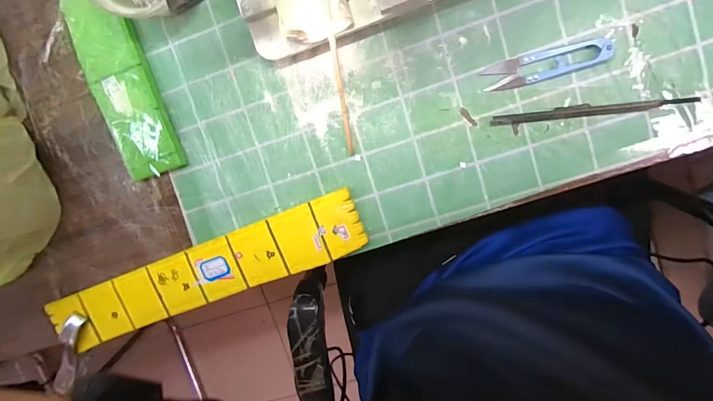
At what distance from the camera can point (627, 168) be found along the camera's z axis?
327 millimetres

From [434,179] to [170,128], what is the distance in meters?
0.260

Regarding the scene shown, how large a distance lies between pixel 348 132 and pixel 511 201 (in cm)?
16.2

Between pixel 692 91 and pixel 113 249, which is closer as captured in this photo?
pixel 692 91

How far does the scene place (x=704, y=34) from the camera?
30.1 centimetres

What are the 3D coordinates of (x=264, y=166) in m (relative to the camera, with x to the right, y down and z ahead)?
(-0.090, -0.033, 0.363)

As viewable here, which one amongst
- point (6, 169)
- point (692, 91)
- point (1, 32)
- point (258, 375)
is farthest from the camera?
point (258, 375)

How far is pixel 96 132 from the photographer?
1.241 ft

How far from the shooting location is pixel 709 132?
312mm

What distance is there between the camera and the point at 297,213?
13.93 inches

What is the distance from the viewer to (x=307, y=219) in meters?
0.352

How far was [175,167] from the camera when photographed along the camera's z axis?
367 mm

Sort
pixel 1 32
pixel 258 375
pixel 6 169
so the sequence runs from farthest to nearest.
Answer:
pixel 258 375, pixel 1 32, pixel 6 169

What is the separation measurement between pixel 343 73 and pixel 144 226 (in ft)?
0.851

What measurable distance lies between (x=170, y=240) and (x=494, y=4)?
384 millimetres

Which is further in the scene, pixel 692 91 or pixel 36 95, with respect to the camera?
pixel 36 95

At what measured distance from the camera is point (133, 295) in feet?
1.287

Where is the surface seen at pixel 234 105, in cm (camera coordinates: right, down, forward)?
(-11.8, -9.1, 35.9)

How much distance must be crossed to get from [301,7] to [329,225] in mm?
188

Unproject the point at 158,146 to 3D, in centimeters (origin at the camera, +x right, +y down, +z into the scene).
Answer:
(-19.3, -5.3, 36.2)

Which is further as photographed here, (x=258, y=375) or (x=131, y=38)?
(x=258, y=375)

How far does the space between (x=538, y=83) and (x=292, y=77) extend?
21.8cm

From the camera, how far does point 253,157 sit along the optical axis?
1.193 ft
